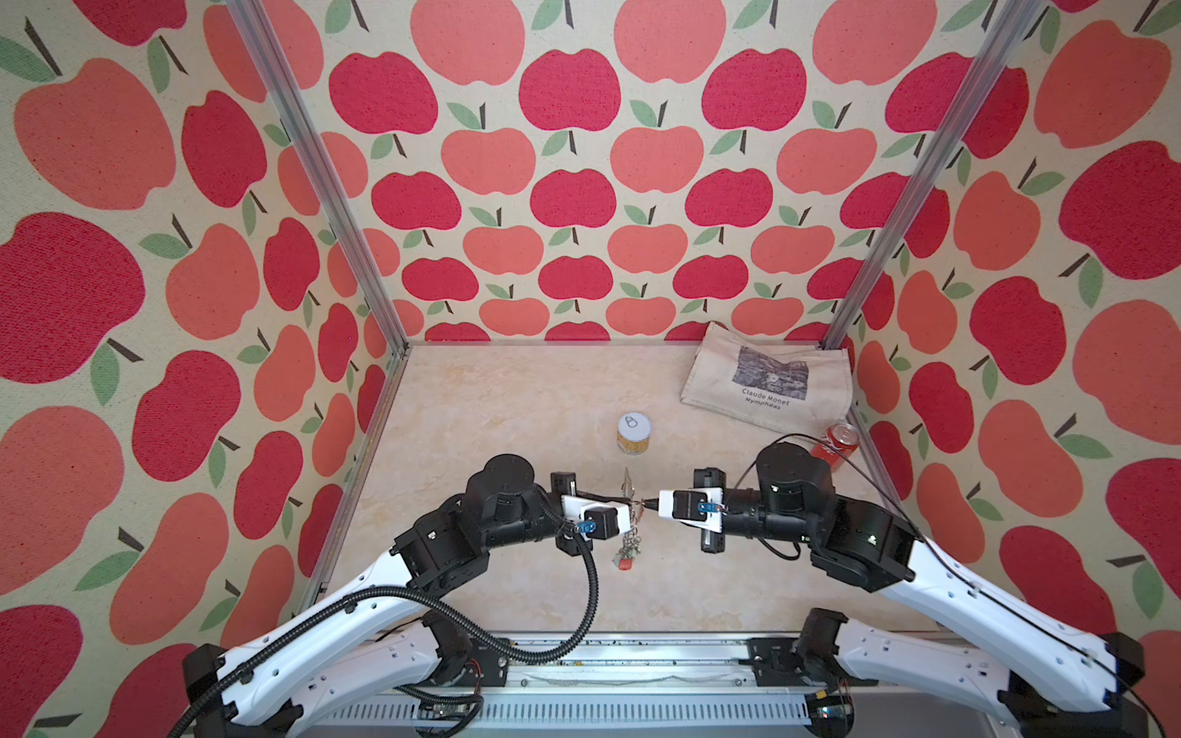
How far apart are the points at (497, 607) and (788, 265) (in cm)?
99.2
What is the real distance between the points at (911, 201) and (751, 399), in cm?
51.9
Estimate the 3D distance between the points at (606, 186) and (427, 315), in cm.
59.0
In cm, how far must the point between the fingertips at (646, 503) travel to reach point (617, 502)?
9.8
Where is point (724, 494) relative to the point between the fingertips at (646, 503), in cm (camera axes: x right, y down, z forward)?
8.7, -2.8, -6.6
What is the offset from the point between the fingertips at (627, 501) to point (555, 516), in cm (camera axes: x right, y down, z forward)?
-9.4, -0.1, -7.3
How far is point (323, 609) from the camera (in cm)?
44.3
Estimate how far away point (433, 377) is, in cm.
118.0
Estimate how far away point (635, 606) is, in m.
0.813
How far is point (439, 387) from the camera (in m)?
1.152
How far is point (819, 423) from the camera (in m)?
1.027
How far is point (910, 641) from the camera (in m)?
0.575
